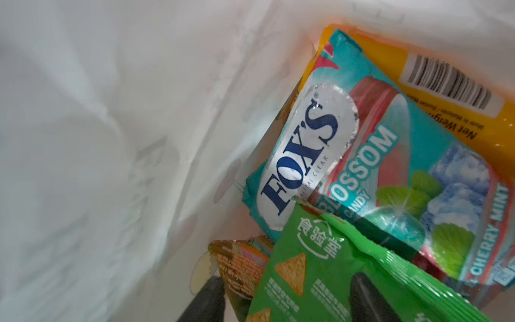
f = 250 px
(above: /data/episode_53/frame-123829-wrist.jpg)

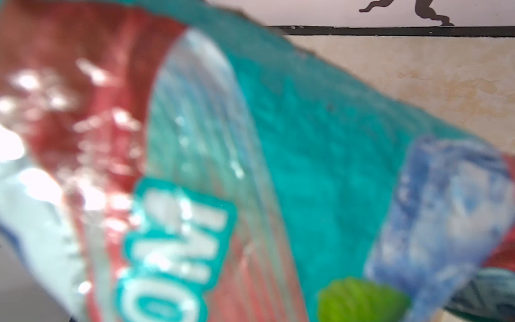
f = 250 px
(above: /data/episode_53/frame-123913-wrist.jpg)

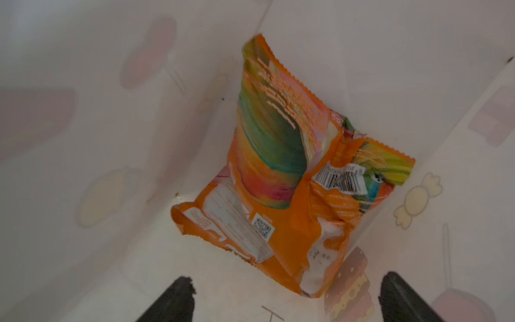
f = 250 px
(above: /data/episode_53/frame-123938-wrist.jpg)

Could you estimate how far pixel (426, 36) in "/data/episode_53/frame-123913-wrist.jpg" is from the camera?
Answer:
approx. 493 mm
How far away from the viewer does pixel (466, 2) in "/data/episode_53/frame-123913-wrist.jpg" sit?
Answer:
approx. 431 mm
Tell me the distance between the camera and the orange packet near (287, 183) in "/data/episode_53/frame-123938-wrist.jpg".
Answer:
approx. 133 mm
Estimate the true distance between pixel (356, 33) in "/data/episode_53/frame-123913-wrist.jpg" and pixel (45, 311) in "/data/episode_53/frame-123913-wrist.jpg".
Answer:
approx. 951 mm
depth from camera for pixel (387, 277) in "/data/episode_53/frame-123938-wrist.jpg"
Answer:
approx. 88 mm
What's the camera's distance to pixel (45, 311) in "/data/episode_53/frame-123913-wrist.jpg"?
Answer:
approx. 665 mm
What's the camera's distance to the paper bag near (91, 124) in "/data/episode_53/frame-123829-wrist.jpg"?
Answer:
approx. 56 mm
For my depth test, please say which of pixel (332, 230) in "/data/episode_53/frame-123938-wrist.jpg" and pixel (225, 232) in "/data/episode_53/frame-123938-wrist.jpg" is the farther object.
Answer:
pixel (225, 232) in "/data/episode_53/frame-123938-wrist.jpg"
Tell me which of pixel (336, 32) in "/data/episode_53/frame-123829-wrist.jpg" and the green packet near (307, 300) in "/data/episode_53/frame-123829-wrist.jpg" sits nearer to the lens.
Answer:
pixel (336, 32) in "/data/episode_53/frame-123829-wrist.jpg"
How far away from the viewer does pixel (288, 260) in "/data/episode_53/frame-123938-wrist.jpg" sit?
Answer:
approx. 143 mm
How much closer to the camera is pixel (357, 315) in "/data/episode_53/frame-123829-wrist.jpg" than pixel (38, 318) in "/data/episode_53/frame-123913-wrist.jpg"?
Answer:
572 mm
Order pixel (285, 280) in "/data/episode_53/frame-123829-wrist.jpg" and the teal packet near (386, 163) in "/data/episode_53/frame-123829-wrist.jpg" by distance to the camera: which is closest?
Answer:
the teal packet near (386, 163) in "/data/episode_53/frame-123829-wrist.jpg"
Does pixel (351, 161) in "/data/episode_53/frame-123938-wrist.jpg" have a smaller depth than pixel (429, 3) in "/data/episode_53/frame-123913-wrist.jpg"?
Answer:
yes
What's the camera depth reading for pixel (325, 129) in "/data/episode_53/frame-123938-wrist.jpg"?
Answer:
approx. 125 mm
